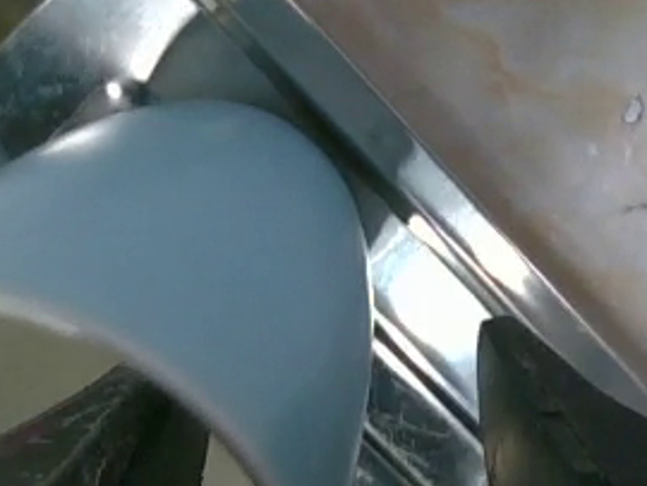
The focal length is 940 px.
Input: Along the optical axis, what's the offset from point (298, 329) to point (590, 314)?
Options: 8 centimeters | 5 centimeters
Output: 8 centimeters
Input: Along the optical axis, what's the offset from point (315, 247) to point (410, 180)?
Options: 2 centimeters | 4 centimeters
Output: 4 centimeters
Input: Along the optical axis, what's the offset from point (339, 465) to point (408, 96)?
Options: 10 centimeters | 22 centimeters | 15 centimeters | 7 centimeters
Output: 7 centimeters
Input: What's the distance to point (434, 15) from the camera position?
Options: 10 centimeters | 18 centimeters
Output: 18 centimeters
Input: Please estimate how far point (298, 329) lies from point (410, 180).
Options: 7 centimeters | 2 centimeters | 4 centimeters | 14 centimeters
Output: 7 centimeters
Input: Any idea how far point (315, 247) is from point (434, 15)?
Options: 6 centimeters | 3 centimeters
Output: 6 centimeters
